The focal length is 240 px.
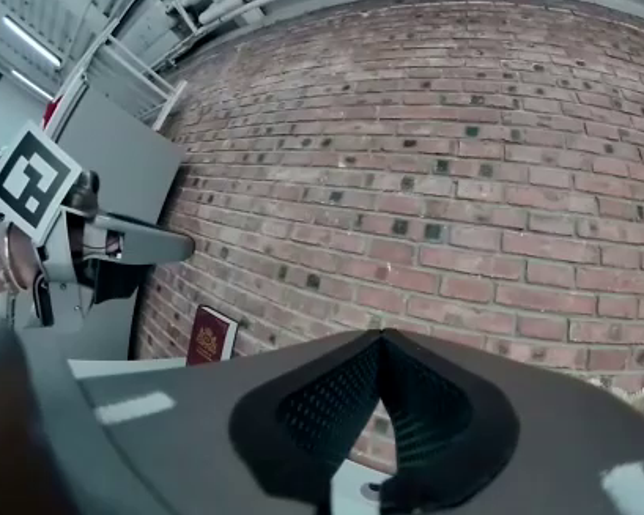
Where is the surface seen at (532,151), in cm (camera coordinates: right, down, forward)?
(49.5, -24.0, 38.6)

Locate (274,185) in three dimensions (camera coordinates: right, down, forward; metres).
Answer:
(-0.155, -0.224, 0.744)

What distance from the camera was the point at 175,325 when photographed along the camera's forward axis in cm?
87.9

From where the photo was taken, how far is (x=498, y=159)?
1.409 feet

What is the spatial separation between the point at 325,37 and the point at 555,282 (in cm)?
125.1

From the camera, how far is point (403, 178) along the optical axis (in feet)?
1.780

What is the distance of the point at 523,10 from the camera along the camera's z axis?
0.383 meters

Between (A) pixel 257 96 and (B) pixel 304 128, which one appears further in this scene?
(A) pixel 257 96

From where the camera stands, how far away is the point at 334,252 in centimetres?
60.5

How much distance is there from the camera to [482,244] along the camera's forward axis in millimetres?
435

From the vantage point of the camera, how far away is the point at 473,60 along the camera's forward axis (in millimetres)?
477

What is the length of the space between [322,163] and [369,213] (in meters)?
0.227

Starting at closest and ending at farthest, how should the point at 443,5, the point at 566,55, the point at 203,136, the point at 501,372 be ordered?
the point at 501,372 < the point at 566,55 < the point at 443,5 < the point at 203,136

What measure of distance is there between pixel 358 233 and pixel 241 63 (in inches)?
48.97

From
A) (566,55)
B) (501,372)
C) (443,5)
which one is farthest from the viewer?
(443,5)

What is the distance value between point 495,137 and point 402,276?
1.387 ft

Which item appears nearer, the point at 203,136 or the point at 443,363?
the point at 443,363

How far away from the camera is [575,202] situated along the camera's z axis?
0.330 metres

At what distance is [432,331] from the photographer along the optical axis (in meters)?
0.469

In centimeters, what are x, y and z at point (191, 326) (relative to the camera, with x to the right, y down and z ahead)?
(-46.0, 24.8, 83.1)

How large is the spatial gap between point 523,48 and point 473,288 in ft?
2.605

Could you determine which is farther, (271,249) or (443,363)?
(271,249)

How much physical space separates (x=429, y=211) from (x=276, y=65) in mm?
1000
